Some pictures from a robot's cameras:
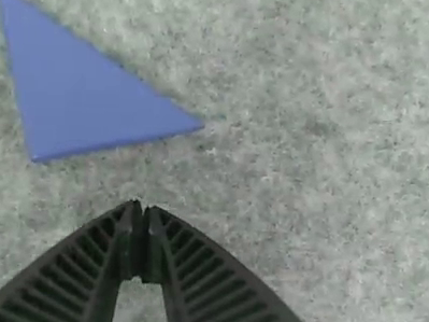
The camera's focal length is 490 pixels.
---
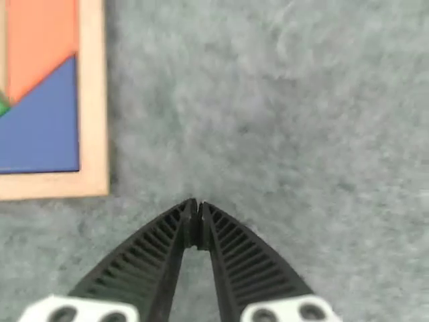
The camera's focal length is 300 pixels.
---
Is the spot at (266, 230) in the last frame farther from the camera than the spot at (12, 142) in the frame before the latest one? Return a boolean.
True

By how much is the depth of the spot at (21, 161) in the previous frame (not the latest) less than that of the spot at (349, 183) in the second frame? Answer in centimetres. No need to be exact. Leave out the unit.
3

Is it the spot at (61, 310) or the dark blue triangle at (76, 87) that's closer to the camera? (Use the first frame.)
spot at (61, 310)

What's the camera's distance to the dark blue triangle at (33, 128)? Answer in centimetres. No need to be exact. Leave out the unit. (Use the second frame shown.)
13

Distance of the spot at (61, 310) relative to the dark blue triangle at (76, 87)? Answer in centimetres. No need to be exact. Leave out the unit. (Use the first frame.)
6

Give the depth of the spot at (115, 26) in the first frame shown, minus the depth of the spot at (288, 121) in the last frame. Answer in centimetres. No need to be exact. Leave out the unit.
-2

